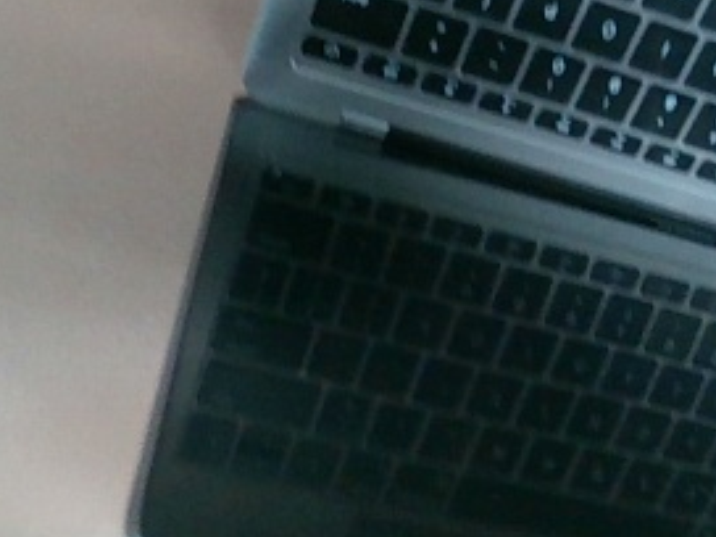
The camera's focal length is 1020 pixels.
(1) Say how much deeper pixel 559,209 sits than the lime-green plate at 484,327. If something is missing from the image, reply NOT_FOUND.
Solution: NOT_FOUND
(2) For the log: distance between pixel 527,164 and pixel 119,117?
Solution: Roughly 12.9 cm.
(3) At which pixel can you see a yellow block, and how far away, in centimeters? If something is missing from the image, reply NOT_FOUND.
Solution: NOT_FOUND
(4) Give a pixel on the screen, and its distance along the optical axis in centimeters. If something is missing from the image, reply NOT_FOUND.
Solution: 577,409, 21.4 cm
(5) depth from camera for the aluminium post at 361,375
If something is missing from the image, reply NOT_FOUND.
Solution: NOT_FOUND
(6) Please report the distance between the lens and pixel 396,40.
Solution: Roughly 30.0 cm.
